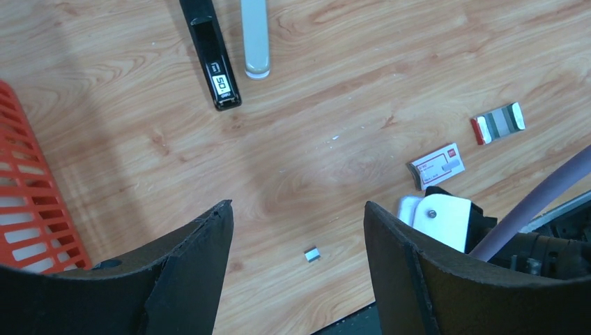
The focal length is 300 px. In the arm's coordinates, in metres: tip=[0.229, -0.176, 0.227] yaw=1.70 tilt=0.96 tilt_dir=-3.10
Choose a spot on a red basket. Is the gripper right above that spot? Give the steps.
Red basket: pixel (42, 248)
Where the gripper would land: (275, 195)
Gap right in the image ≈ -0.209 m
Gap up in the image ≈ -0.047 m
Image right, in the arm's axes = (cos(yaw), sin(yaw)) = (cos(1.70), sin(1.70)) = (-0.129, 0.992)
Image up, in the arm's axes = (-sin(yaw), cos(yaw)) = (-0.992, -0.129)
Move = gap right × image right + gap up × image up = -0.209 × (-0.129, 0.992) + (-0.047) × (-0.992, -0.129) = (0.074, -0.201) m
Goal = tip + move = (0.229, -0.176) + (0.074, -0.201) = (0.303, -0.377) m
Distance to move = √(0.074² + (-0.201)²) = 0.214 m
Lined up (within 0.02 m)? 0.214 ≥ 0.02, so no
